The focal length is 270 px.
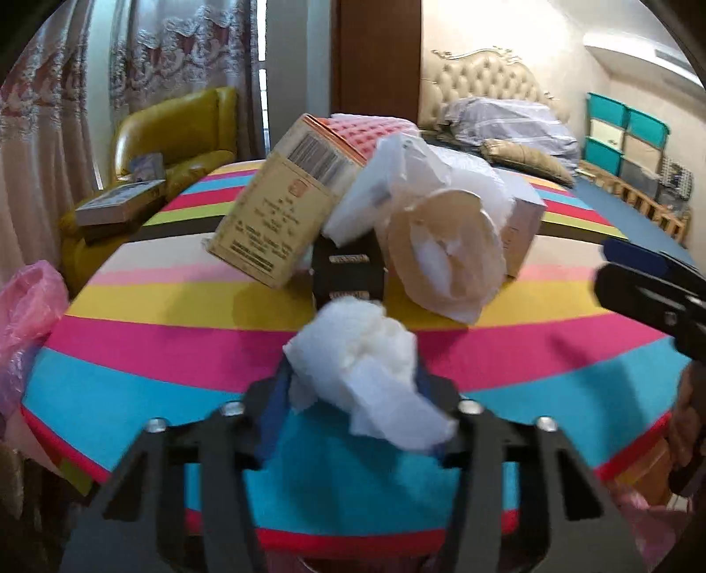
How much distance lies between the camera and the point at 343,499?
0.269 feet

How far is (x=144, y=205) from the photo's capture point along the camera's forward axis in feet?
2.70

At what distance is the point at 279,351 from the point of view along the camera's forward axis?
13.9 centimetres

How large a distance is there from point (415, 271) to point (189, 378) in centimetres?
13.8

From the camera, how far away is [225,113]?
1155 millimetres

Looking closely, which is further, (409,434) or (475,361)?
(475,361)

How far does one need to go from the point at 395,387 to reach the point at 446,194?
0.08 m

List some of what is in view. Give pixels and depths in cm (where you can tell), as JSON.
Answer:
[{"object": "beige paper cup", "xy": [446, 260], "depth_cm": 12.8}, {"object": "pink plastic bag", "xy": [27, 318]}, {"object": "small black box", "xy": [349, 273], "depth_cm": 13.1}, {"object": "crumpled white tissue wad", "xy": [362, 366], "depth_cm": 8.6}, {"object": "tan carton", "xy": [274, 221], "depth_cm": 14.0}, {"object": "striped tabletop", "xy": [177, 353], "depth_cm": 13.4}]

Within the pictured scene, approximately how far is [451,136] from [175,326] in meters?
1.94

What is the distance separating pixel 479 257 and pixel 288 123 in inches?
62.07

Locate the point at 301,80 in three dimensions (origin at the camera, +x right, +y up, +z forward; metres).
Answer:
(-0.283, 1.160, 1.158)

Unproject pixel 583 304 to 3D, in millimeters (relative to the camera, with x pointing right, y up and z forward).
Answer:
(193, -12, 165)

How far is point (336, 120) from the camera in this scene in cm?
18.6

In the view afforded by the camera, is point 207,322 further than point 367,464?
Yes

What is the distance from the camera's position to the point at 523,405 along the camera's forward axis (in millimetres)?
109

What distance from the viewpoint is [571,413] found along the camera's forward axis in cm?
9.9

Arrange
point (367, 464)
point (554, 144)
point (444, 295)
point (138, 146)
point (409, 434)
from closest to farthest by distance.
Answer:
point (409, 434)
point (367, 464)
point (444, 295)
point (138, 146)
point (554, 144)

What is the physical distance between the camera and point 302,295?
0.17m
